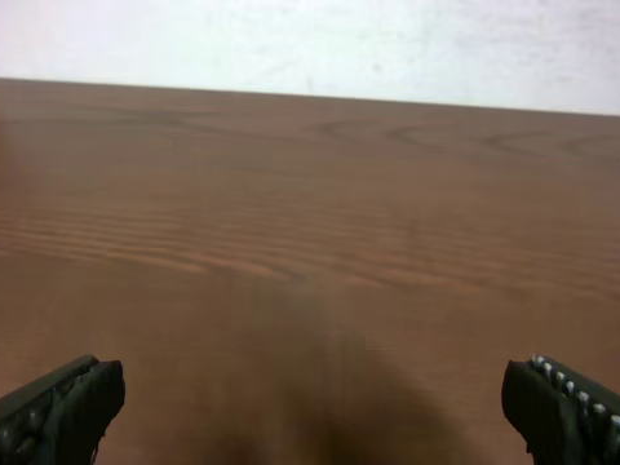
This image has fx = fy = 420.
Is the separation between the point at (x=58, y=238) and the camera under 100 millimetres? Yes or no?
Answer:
no
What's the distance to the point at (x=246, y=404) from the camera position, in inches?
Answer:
9.4 inches or so.
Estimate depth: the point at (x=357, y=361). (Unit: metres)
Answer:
I'd estimate 0.262 metres.
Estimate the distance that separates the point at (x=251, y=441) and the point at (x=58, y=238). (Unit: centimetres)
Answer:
They're about 23.9 centimetres apart.
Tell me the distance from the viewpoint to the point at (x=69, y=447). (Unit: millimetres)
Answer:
77 millimetres from the camera.
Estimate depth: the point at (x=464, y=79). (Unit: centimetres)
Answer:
About 54.7 centimetres.
